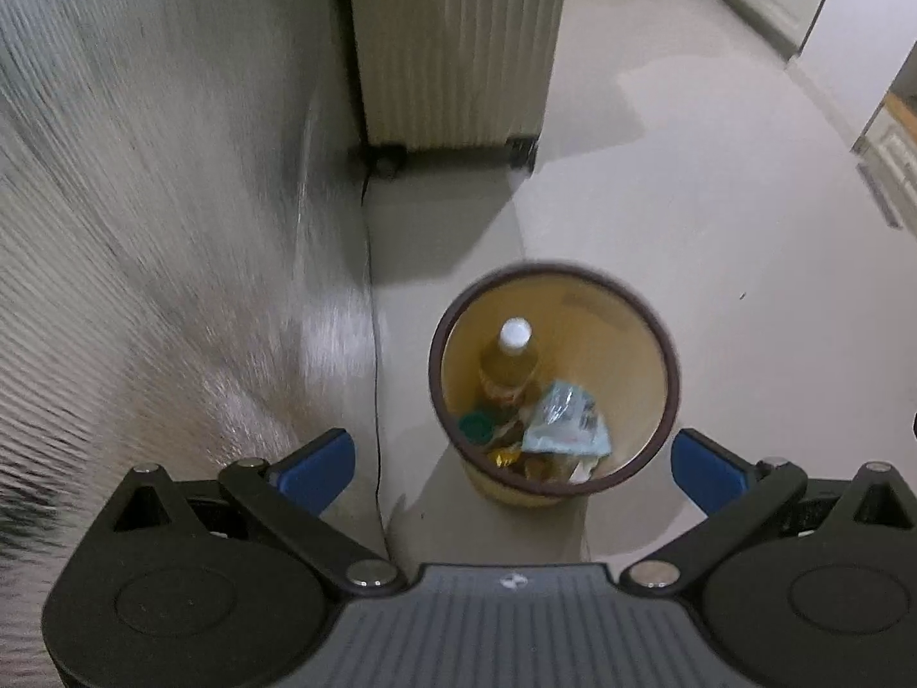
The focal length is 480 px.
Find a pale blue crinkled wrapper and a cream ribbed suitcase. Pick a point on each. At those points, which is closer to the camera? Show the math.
Pale blue crinkled wrapper: at (566, 424), depth ≈ 58.8 cm
Cream ribbed suitcase: at (460, 33), depth ≈ 67.8 cm
Comparison: 58.8 < 67.8
Answer: pale blue crinkled wrapper
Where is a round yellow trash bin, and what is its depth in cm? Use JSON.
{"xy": [649, 367], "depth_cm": 51.0}
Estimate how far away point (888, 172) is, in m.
1.086
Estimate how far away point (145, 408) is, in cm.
13.5
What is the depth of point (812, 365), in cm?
78.7
